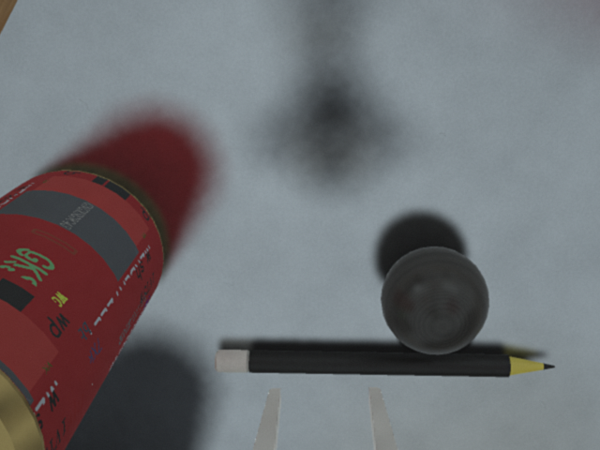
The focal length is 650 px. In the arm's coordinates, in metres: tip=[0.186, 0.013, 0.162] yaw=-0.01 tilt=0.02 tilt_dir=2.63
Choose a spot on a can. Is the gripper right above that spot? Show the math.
Can: at (36, 309)
Where the gripper would land: (327, 247)
Error right in the picture ≈ -0.073 m
Error up in the picture ≈ 0.022 m (measured in the arm's xy plane; from this camera angle, the point appears below the landing spot)
Picture right, in the arm's axes = (cos(yaw), sin(yaw)) = (cos(-0.01), sin(-0.01)) = (1.000, -0.010)
Picture up, in the arm's axes = (-sin(yaw), cos(yaw)) = (0.010, 1.000)
Move = error right · picture right + error up · picture up = -0.073 · (1.000, -0.010) + 0.022 · (0.010, 1.000) = (-0.073, 0.023) m
Goal = tip + move = (0.186, 0.013) + (-0.073, 0.023) = (0.113, 0.036) m
Length of the move = √((-0.073)² + 0.023²) = 0.077 m
Lined up (within 0.02 m)? 0.077 ≥ 0.02, so no
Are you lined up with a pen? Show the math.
Pen: at (373, 363)
Where the gripper would land: (327, 247)
Error right in the picture ≈ 0.019 m
Error up in the picture ≈ -0.048 m
Picture right, in the arm's axes = (cos(yaw), sin(yaw)) = (cos(-0.01), sin(-0.01)) = (1.000, -0.010)
Picture up, in the arm's axes = (-sin(yaw), cos(yaw)) = (0.010, 1.000)
Move = error right · picture right + error up · picture up = 0.019 · (1.000, -0.010) + (-0.048) · (0.010, 1.000) = (0.019, -0.048) m
Goal = tip + move = (0.186, 0.013) + (0.019, -0.048) = (0.205, -0.035) m
Length of the move = √(0.019² + (-0.048)²) = 0.052 m
Lined up (within 0.02 m)? 0.052 ≥ 0.02, so no
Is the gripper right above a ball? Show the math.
Ball: at (435, 300)
Where the gripper would land: (327, 247)
Error right in the picture ≈ 0.038 m
Error up in the picture ≈ -0.004 m
Picture right, in the arm's axes = (cos(yaw), sin(yaw)) = (cos(-0.01), sin(-0.01)) = (1.000, -0.010)
Picture up, in the arm's axes = (-sin(yaw), cos(yaw)) = (0.010, 1.000)
Move = error right · picture right + error up · picture up = 0.038 · (1.000, -0.010) + (-0.004) · (0.010, 1.000) = (0.038, -0.004) m
Goal = tip + move = (0.186, 0.013) + (0.038, -0.004) = (0.224, 0.009) m
Length of the move = √(0.038² + (-0.004)²) = 0.038 m
Lined up (within 0.02 m)? 0.038 ≥ 0.02, so no
